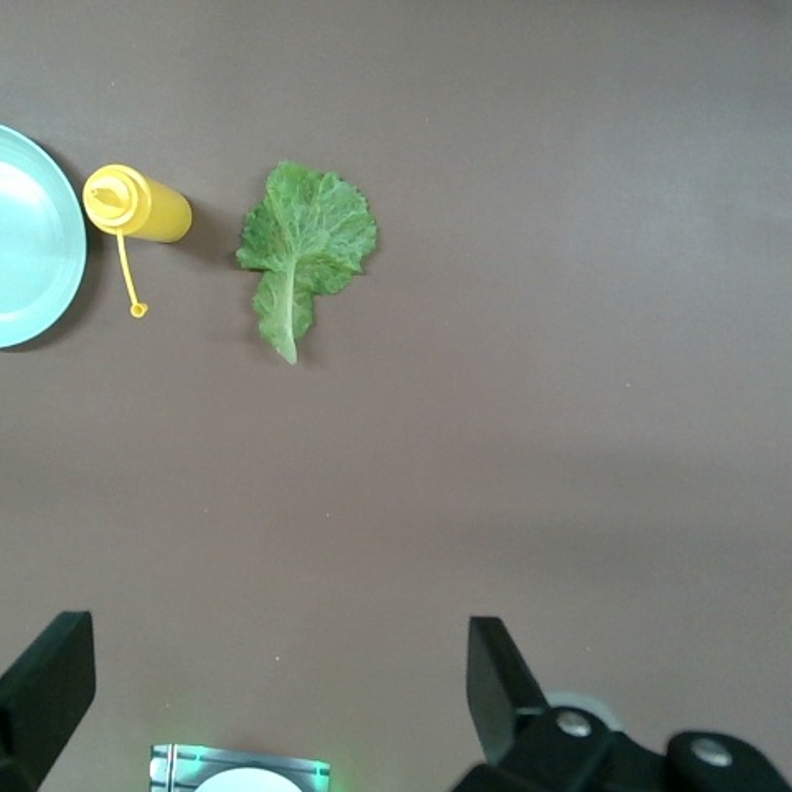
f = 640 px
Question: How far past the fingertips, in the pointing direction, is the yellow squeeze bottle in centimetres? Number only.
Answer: 29.3

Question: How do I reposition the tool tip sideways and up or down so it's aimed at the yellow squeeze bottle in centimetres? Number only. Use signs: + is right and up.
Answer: [-12.3, 16.0]

